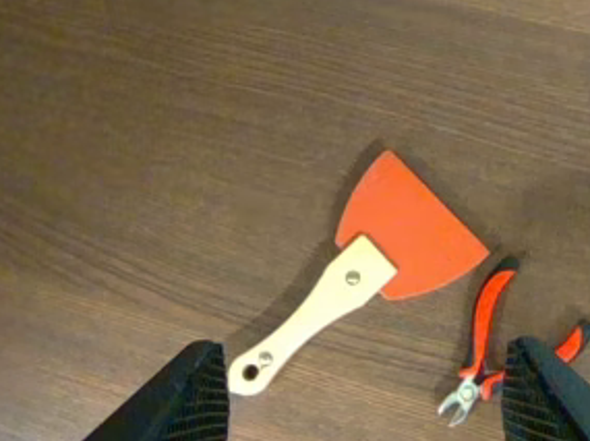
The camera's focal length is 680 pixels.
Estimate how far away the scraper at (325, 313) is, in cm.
44.2
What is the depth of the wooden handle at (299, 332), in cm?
43.4
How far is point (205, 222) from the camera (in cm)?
47.8
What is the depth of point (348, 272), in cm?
44.6
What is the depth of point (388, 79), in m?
0.502
